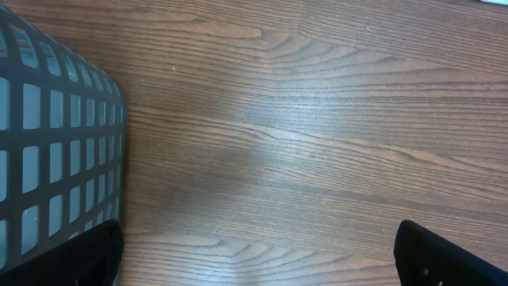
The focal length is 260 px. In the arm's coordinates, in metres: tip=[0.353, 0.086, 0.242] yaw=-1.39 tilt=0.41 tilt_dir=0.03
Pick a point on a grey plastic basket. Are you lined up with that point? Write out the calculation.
Grey plastic basket: at (64, 107)
Spot straight below the gripper: (242, 159)
Offset right in the image ≈ -0.126 m
Offset up in the image ≈ 0.054 m
Image right, in the arm's axes = (cos(yaw), sin(yaw)) = (cos(-1.39), sin(-1.39)) = (0.180, -0.984)
Image up, in the arm's axes = (-sin(yaw), cos(yaw)) = (0.984, 0.180)
Move = offset right · image right + offset up · image up = -0.126 · (0.180, -0.984) + 0.054 · (0.984, 0.180) = (0.030, 0.134) m
New position = tip + move = (0.353, 0.086) + (0.030, 0.134) = (0.383, 0.220) m
Distance to move = √(0.030² + 0.134²) = 0.137 m
Lined up (within 0.02 m)? 0.137 ≥ 0.02, so no
